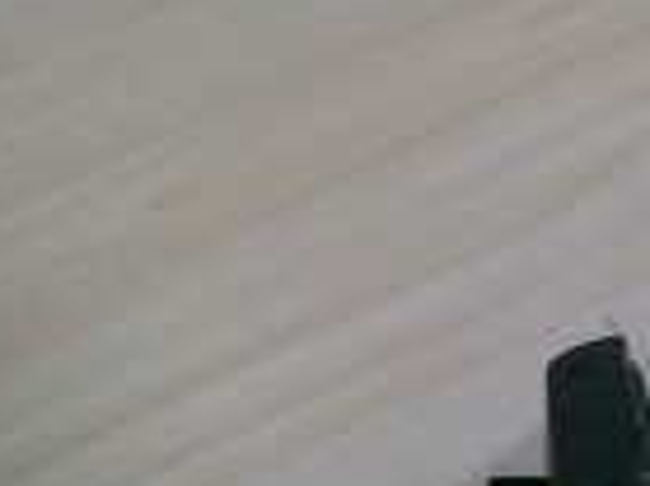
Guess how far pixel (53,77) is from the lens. 28.4 centimetres
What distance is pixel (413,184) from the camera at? 23.4 centimetres
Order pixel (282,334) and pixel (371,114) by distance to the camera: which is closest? pixel (282,334)
